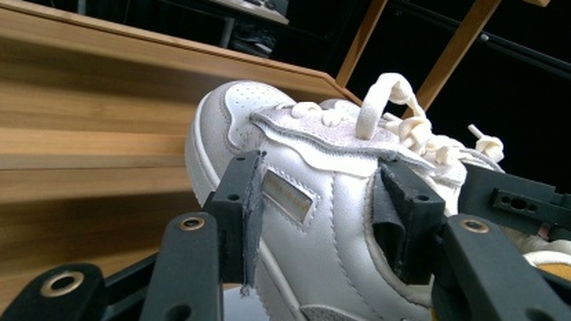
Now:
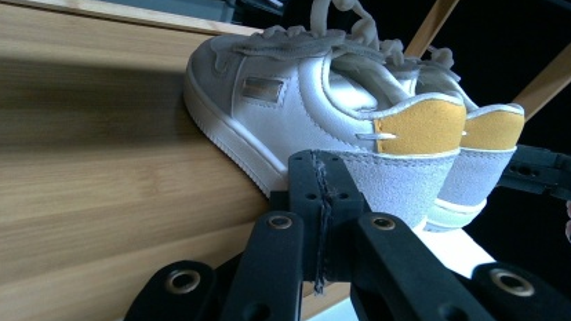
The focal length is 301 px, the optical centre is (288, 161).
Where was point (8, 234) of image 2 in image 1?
[1, 115]
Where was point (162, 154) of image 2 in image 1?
[111, 100]
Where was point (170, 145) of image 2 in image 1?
[118, 96]
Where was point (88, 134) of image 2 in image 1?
[62, 83]
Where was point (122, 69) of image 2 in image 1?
[95, 55]
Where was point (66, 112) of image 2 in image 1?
[49, 70]
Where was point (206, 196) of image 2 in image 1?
[135, 122]
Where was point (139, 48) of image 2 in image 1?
[112, 47]
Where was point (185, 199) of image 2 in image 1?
[120, 121]
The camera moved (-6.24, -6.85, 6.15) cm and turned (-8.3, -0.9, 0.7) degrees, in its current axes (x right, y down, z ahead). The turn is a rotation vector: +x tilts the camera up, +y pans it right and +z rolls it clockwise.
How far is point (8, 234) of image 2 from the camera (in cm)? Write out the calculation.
Match in image 1: (1, 115)
Lens distortion: small
Without the rotation = (1, 115) rotated by (8.3, 0.9, -0.7) degrees = (0, 74)
Disparity in y = 74 − 234 = -160 px
Pixels from centre = 74 − 161 = -87 px
Depth = (focal length × move down − pixels from centre × move ahead) / disparity = (301 × (-6.85) − (-87) × 6.15) / (-160) = (-2061.85 − (-535.05)) / (-160) = -1526.8 / (-160) = 9.5 cm
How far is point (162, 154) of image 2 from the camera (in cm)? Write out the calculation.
Match in image 1: (111, 100)
Lens distortion: small
Without the rotation = (111, 100) rotated by (8.3, 0.9, -0.7) degrees = (109, 56)
Disparity in y = 56 − 154 = -98 px
Pixels from centre = 56 − 161 = -105 px
Depth = (focal length × move down − pixels from centre × move ahead) / disparity = (301 × (-6.85) − (-105) × 6.15) / (-98) = (-2061.85 − (-645.75)) / (-98) = -1416.1 / (-98) = 14.4 cm
